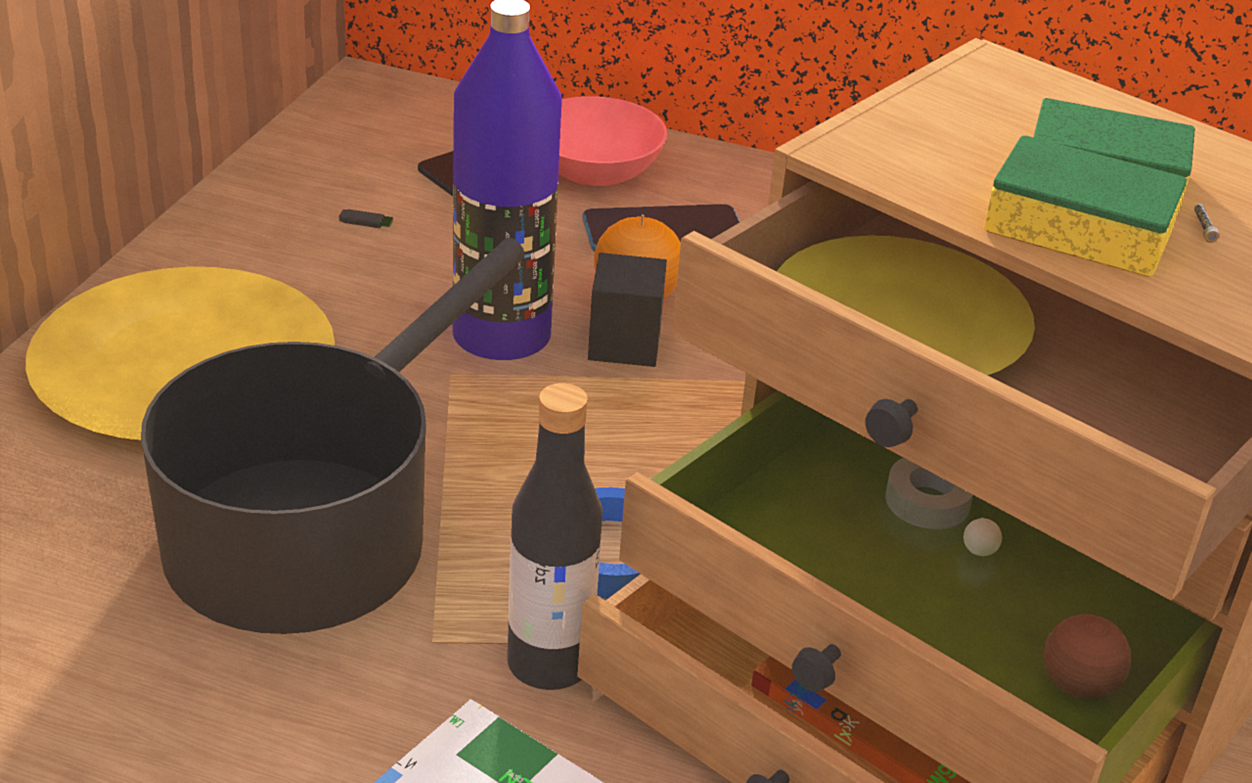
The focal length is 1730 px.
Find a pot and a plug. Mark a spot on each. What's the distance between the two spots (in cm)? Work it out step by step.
Pot: pixel (295, 458), depth ≈ 137.4 cm
Plug: pixel (365, 218), depth ≈ 166.8 cm
Gap across the image ≈ 22.0 cm
Depth gap = 166.8 − 137.4 = 29.4 cm
Straight-line distance = √(gap across the image² + depth gap²) = √(22.0² + 29.4²) = 36.7 cm
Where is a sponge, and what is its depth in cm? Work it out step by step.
Pixel: (1085, 205)
Edges: (994, 179), (1172, 228)
Size in the image = √((1172 − 994)² + (228 − 179)²) = 185 px
True size ≈ 10.6 cm
Depth = focal length × true size / size in the image = 1730 × 10.6 / 185 = 99.1 cm
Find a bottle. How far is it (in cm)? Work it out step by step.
Pixel: (554, 547)
Edges: (511, 535), (600, 538)
Size in the image = √((600 − 511)² + (538 − 535)²) = 89 px
True size ≈ 5.8 cm
Depth = focal length × true size / size in the image = 1730 × 5.8 / 89 = 112.7 cm
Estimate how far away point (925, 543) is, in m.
1.198
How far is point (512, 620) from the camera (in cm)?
118.1
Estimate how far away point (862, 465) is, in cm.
126.4
